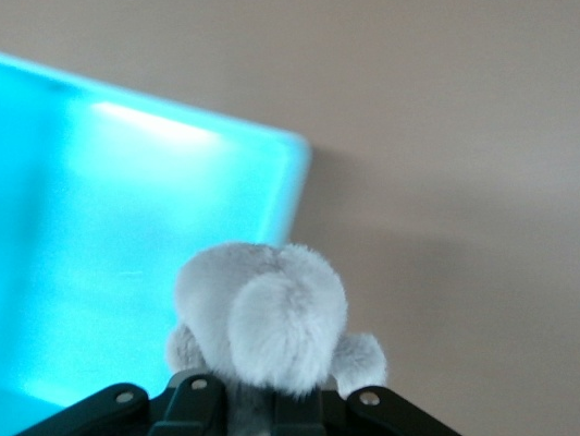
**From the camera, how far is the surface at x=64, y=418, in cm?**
About 10.2 centimeters.

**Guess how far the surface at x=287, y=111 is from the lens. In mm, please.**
About 350 millimeters.

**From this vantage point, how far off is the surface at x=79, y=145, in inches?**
About 14.4 inches.

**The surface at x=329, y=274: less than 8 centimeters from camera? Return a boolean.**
False

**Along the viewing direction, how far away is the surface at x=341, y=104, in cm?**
About 34.7 centimeters.

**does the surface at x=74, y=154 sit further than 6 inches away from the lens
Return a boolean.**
True

